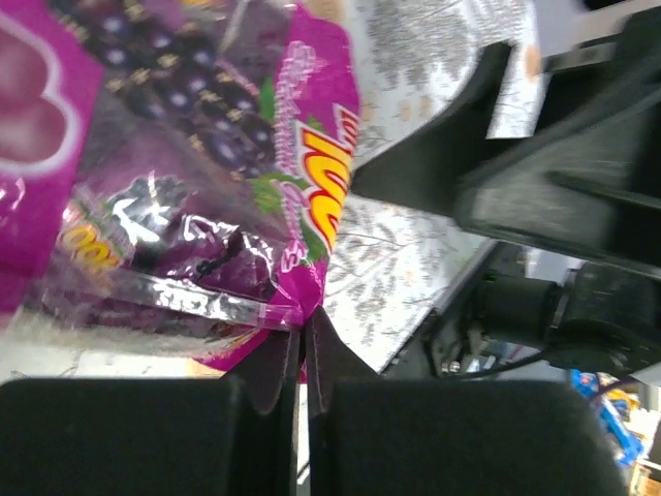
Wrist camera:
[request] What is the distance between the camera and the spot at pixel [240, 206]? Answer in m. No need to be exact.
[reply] Approximately 0.12 meters.
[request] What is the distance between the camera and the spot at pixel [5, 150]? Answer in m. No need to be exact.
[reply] Approximately 0.09 meters.
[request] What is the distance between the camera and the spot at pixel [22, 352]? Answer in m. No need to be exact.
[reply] Approximately 0.16 meters.
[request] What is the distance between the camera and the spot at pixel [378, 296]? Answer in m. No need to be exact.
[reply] Approximately 0.32 meters.
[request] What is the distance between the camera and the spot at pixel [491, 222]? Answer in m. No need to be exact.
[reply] Approximately 0.15 meters.
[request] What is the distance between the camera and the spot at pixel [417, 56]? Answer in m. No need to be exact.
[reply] Approximately 0.34 meters.
